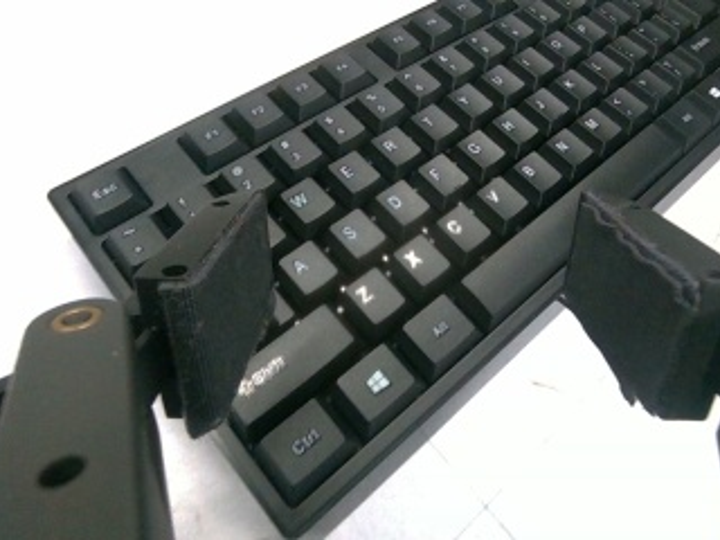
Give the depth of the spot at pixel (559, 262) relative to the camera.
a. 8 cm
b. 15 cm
b

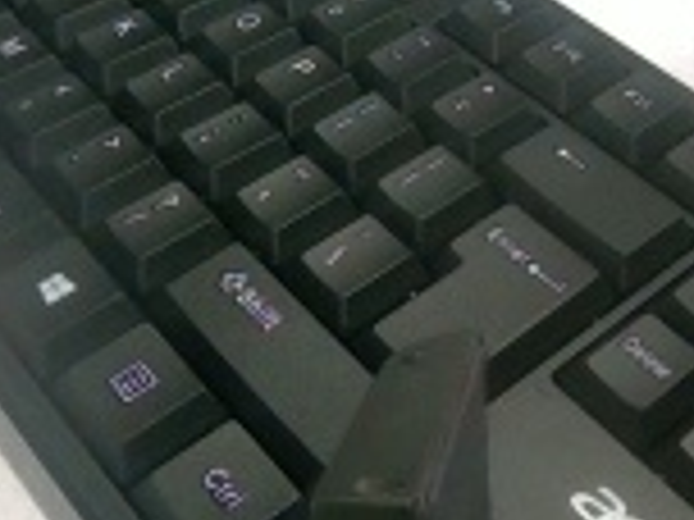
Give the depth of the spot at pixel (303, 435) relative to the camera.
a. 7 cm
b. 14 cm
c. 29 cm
b

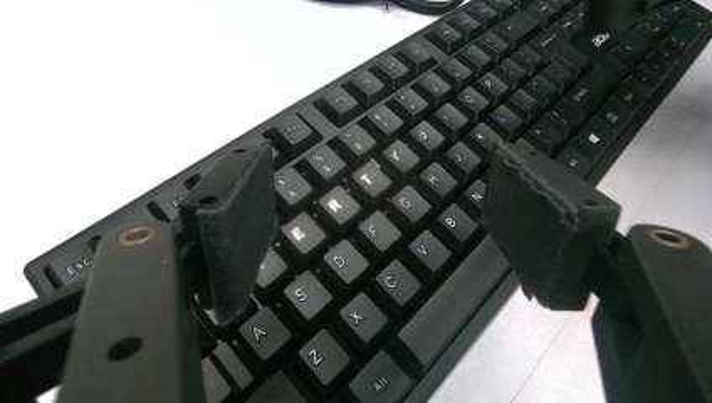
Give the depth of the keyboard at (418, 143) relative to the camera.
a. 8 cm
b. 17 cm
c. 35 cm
b

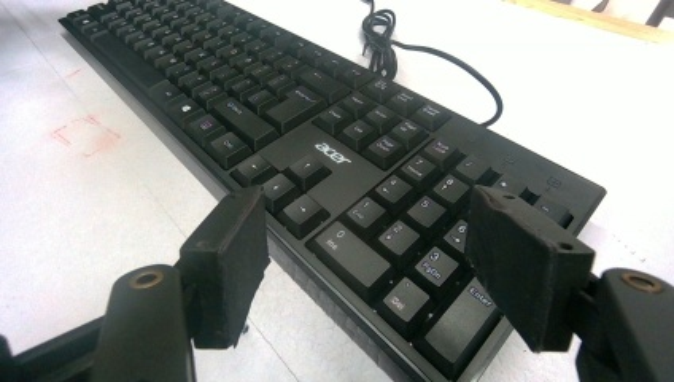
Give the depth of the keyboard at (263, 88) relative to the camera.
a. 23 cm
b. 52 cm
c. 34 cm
a

